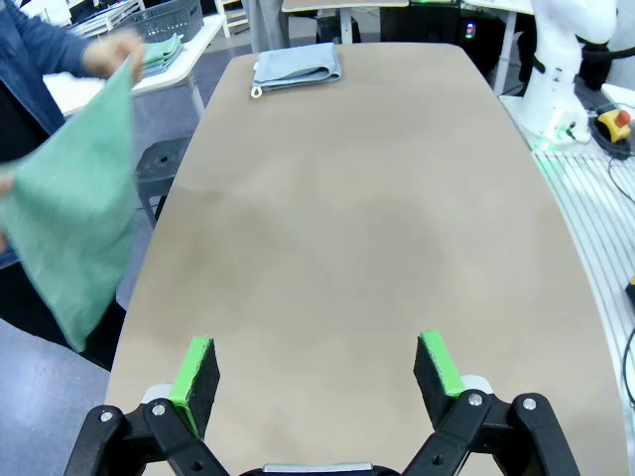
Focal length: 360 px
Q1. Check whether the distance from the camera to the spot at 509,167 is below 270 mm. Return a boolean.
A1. False

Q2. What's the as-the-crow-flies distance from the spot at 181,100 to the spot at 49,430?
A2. 2431 mm

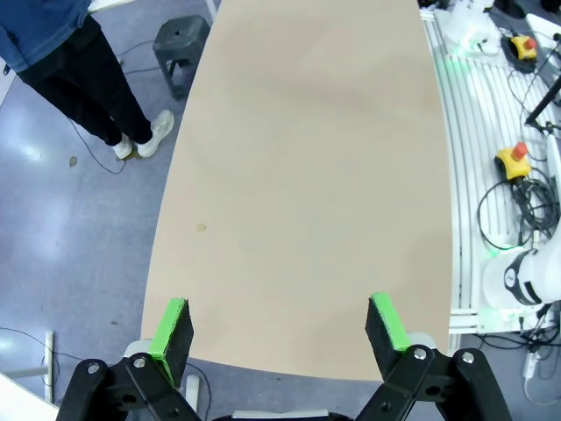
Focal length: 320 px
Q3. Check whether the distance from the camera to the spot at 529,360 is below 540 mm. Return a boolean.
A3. False

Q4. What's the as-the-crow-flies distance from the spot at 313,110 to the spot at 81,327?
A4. 1713 mm

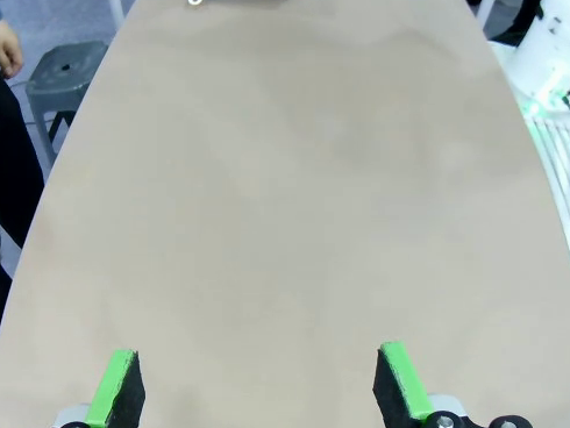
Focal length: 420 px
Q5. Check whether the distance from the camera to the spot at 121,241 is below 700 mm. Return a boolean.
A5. True

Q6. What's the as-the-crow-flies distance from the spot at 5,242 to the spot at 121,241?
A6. 1314 mm

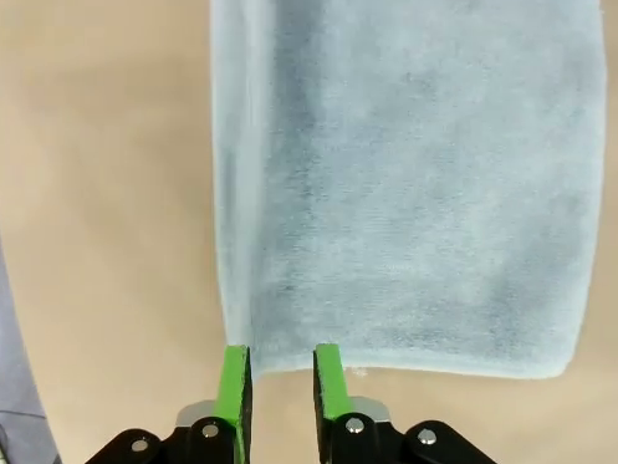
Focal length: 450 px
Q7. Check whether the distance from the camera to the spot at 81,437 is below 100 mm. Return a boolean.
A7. False

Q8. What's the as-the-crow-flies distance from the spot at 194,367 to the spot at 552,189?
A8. 191 mm

